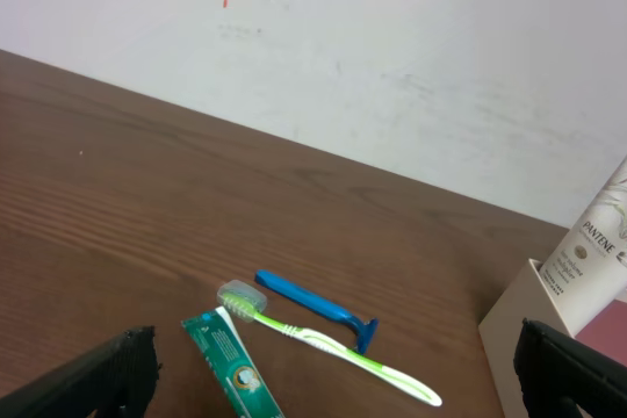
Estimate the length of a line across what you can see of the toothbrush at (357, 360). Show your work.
Physical size ≈ 18.4 cm
Edge pixels: (220, 297), (440, 399)
Size in the image = √((440 - 220)² + (399 - 297)²) = 242 px
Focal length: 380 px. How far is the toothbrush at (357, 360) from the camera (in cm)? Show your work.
Distance from the camera = focal length · physical size / size in the image = 380 · 18.4 / 242 = 28.9 cm
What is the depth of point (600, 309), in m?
0.272
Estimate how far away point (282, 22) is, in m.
0.526
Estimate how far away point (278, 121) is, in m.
0.600
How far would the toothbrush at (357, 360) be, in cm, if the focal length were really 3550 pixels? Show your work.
Distance from the camera = focal length · physical size / size in the image = 3550 · 18.4 / 242 = 269.9 cm
